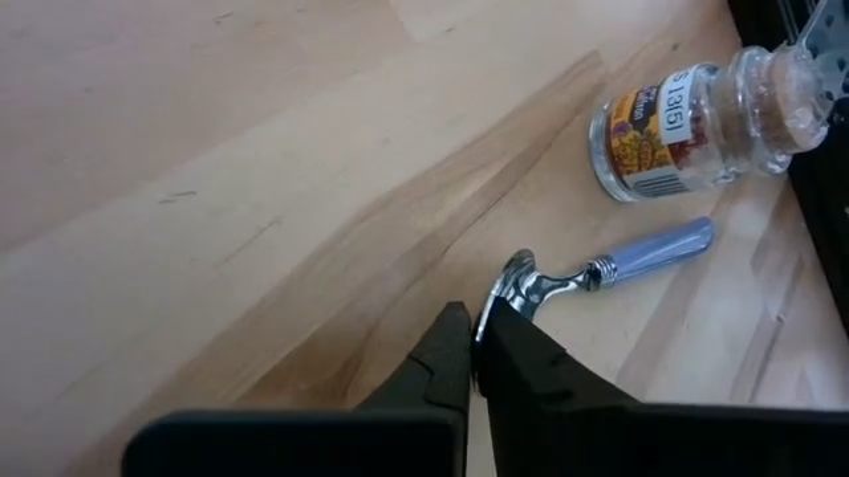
The 3D distance between the blue handle at (x=679, y=244) and the small jar at (x=714, y=125) comes to 2 in.
Looking at the blue handle and the small jar, the one further back is the blue handle.
